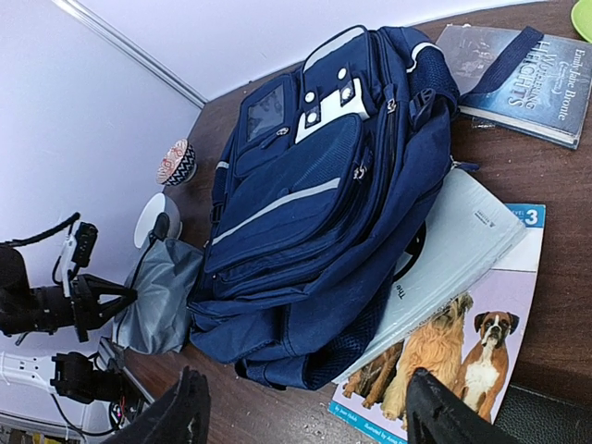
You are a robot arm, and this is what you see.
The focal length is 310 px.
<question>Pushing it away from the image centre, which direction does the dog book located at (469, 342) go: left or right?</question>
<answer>Right.</answer>
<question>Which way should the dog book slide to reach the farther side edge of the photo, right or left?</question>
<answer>Left.</answer>
